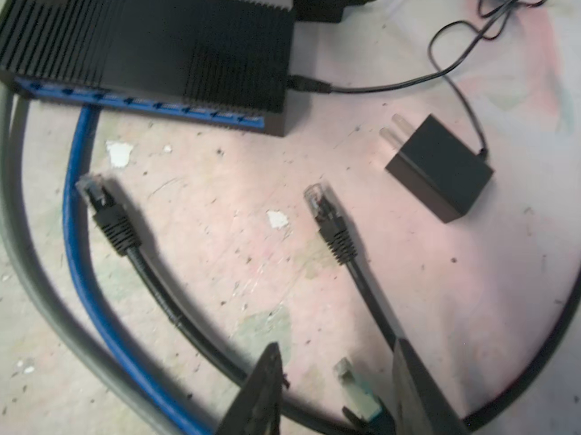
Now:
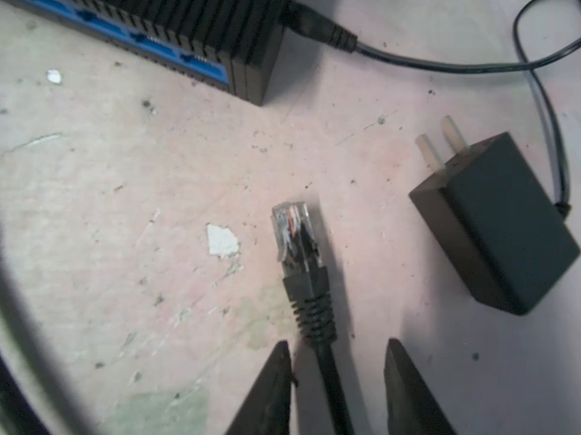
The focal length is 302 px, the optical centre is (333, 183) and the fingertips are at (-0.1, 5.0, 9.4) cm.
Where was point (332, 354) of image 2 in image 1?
[356, 264]
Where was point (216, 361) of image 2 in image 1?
[289, 289]
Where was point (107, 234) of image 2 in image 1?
[212, 228]
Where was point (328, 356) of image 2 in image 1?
[353, 265]
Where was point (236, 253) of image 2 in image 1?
[287, 224]
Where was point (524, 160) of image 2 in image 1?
[445, 127]
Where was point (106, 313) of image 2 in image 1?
[221, 272]
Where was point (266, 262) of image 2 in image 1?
[306, 225]
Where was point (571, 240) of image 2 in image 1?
[487, 166]
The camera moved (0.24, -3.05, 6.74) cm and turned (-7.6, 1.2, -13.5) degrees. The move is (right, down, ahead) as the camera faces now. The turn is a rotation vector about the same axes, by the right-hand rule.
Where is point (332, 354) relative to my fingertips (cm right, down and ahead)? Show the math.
In image 1: (356, 264)
Lens distortion: small
Corrected for the turn = (356, 264) rotated by (7.6, -1.2, 13.5) degrees = (335, 225)
Disparity in y = 225 − 354 = -129 px
Pixels from centre = 225 − 183 = 42 px
Depth = (focal length × move down − pixels from centre × move ahead) / disparity = (302 × (-3.05) − 42 × 6.74) / (-129) = (-921.1 − 283.08) / (-129) = -1204.18 / (-129) = 9.3 cm
Right of the camera ≈ 0.0 cm
Down from the camera ≈ 4.9 cm
From the fingertips = (right, down, depth) − fingertips = (0.0, 4.9, 9.3) − (-0.1, 5.0, 9.4) = (0.1, -0.1, -0.1) cm
Would the fingertips close on that exact spot? yes
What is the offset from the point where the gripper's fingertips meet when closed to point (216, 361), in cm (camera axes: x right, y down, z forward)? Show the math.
In image 1: (289, 289)
Lens distortion: small
Corrected for the turn = (289, 289) rotated by (7.6, -1.2, 13.5) degrees = (266, 233)
Disparity in y = 233 − 361 = -128 px
Pixels from centre = 233 − 183 = 50 px
Depth = (focal length × move down − pixels from centre × move ahead) / disparity = (302 × (-3.05) − 50 × 6.74) / (-128) = (-921.1 − 337) / (-128) = -1258.1 / (-128) = 9.8 cm
Right of the camera ≈ -3.8 cm
Down from the camera ≈ 5.4 cm
From the fingertips = (right, down, depth) − fingertips = (-3.8, 5.4, 9.8) − (-0.1, 5.0, 9.4) = (-3.7, 0.4, 0.4) cm
Would the fingertips close on that exact spot? maybe
